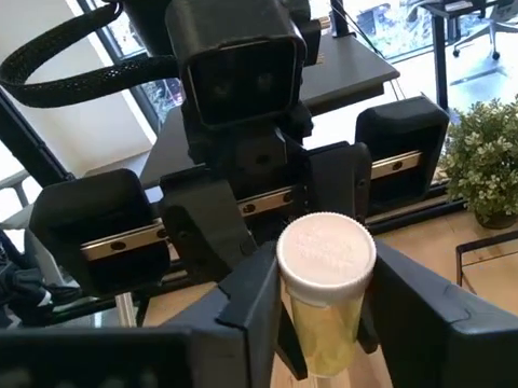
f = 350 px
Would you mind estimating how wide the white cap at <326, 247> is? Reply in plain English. The estimated width of the white cap at <326, 247> is 2.5 centimetres.
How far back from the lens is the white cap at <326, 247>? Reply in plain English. The white cap at <326, 247> sits 9.1 centimetres from the camera.
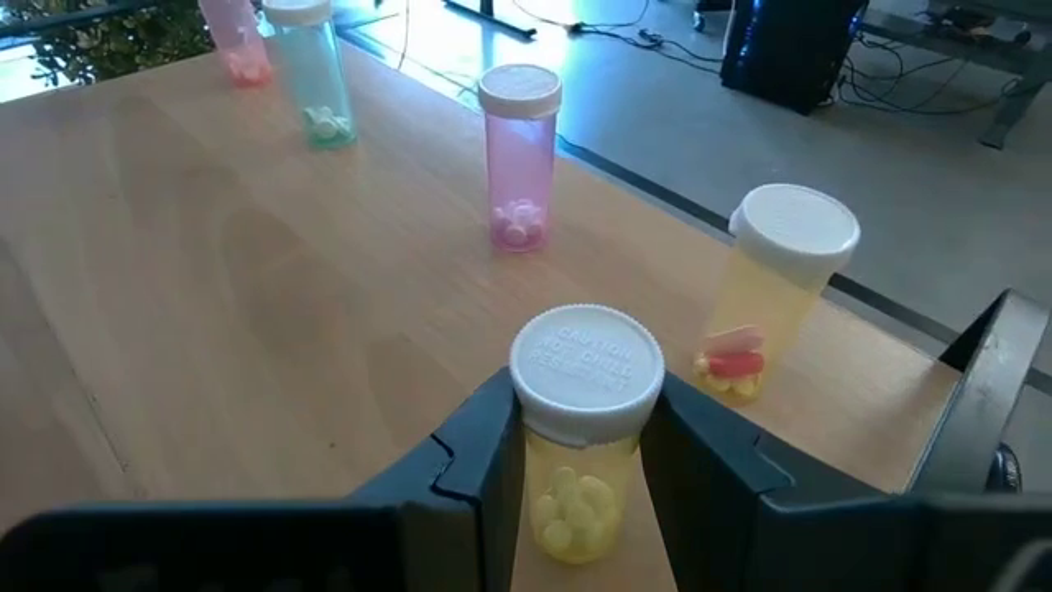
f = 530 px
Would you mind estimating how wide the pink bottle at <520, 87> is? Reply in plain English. The estimated width of the pink bottle at <520, 87> is 2.2 centimetres.
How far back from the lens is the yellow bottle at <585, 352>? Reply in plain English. The yellow bottle at <585, 352> sits 9.2 centimetres from the camera.
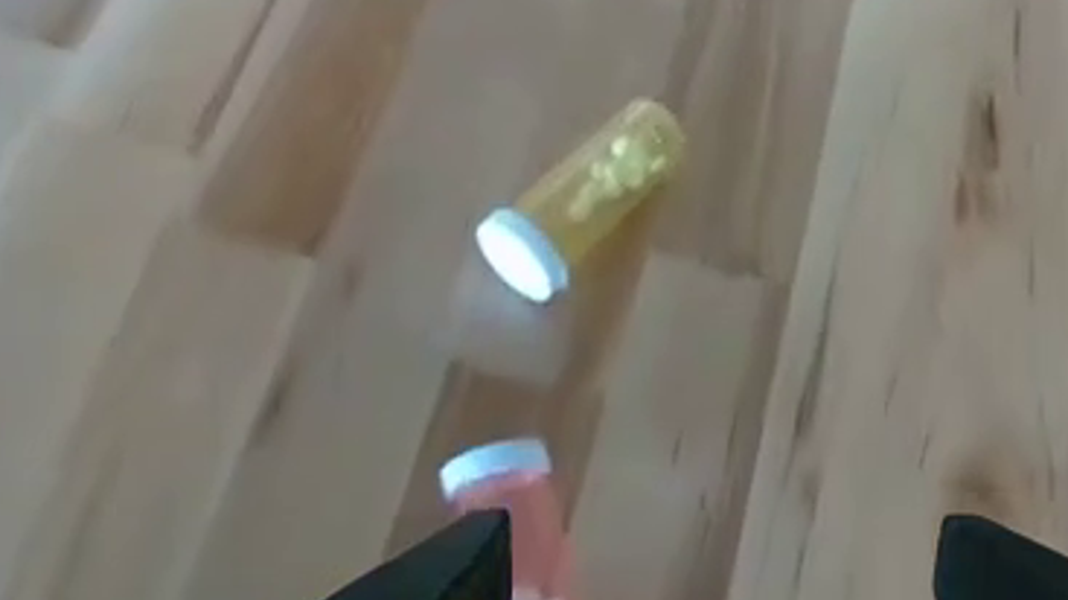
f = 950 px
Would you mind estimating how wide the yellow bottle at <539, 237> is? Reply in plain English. The estimated width of the yellow bottle at <539, 237> is 2.2 centimetres.
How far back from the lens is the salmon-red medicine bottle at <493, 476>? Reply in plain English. The salmon-red medicine bottle at <493, 476> sits 24.3 centimetres from the camera.
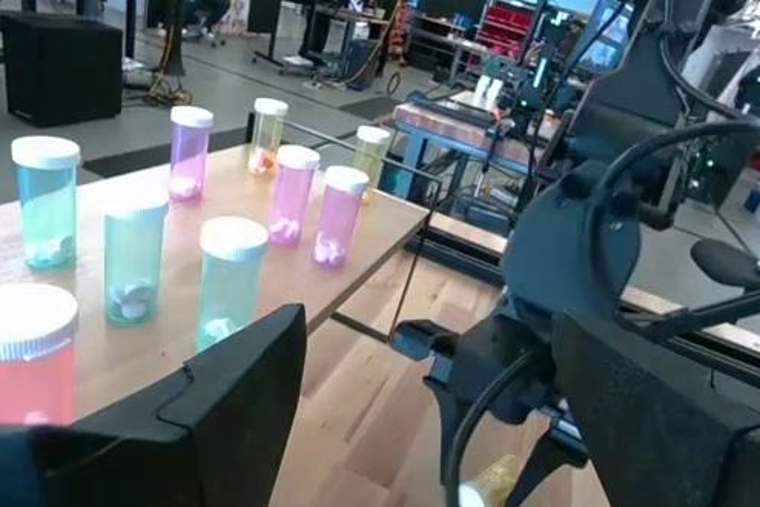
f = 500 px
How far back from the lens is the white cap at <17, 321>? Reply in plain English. The white cap at <17, 321> sits 13.2 centimetres from the camera.
